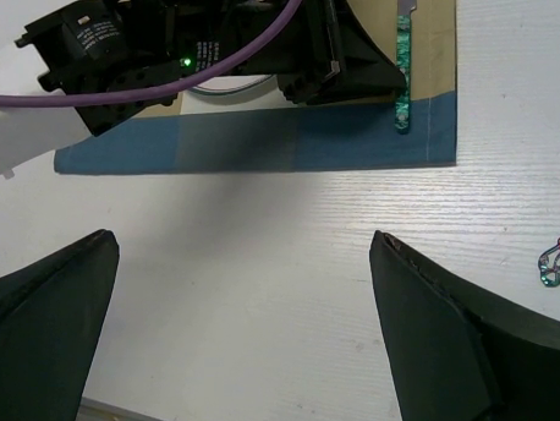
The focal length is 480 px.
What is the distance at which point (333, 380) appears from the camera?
1.366 ft

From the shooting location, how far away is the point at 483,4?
16.74 inches

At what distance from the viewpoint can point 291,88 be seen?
40.9 centimetres

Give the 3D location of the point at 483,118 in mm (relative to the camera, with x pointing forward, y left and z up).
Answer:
(408, -173, 79)

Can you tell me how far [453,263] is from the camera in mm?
396

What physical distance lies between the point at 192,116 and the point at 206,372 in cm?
26.6

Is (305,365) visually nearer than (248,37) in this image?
No

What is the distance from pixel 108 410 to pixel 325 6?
443 mm

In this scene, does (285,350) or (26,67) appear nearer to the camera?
(26,67)

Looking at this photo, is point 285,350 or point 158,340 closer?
point 285,350

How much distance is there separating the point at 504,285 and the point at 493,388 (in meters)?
0.338

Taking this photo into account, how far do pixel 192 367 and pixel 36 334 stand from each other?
396mm

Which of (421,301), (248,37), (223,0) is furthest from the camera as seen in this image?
(248,37)

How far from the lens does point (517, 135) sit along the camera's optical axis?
0.395 m

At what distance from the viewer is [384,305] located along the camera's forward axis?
0.449 ft

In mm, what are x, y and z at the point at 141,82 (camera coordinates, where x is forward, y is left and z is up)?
(301, 89, 82)

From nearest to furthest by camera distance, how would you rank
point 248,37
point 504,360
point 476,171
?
1. point 504,360
2. point 248,37
3. point 476,171

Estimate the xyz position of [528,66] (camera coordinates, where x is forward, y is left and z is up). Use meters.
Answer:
(0.401, -0.209, 0.121)

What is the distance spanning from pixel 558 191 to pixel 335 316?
205mm

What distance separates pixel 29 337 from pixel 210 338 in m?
0.388

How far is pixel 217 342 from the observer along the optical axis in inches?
18.28

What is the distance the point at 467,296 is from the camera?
0.312ft

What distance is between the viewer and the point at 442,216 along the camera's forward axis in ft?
1.333
